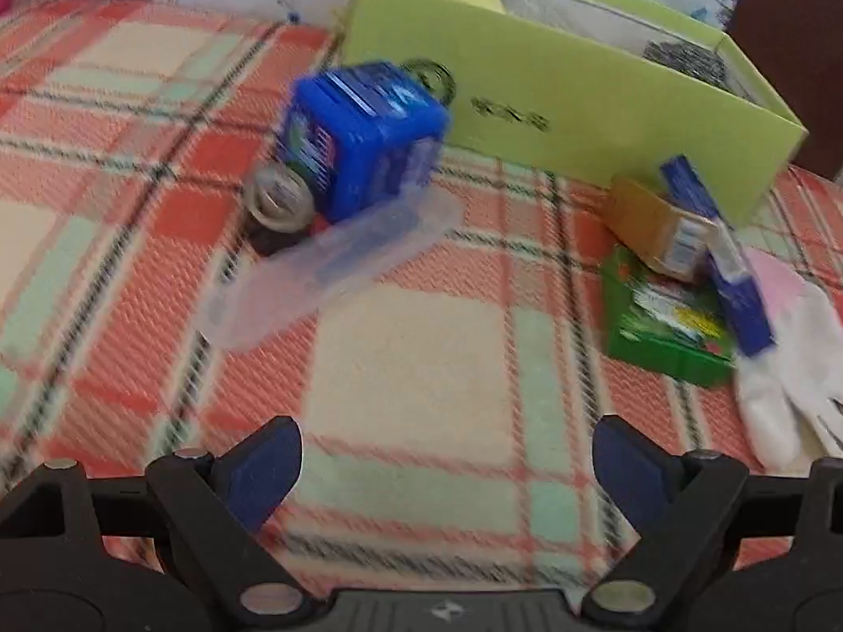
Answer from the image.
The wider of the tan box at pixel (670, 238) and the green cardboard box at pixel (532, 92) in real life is the green cardboard box.
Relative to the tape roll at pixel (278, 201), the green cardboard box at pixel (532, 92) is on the right in the image.
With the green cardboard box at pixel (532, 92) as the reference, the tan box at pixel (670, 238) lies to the right in the picture.
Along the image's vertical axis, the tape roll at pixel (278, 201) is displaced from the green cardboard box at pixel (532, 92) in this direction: down.
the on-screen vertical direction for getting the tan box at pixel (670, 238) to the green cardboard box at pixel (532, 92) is up
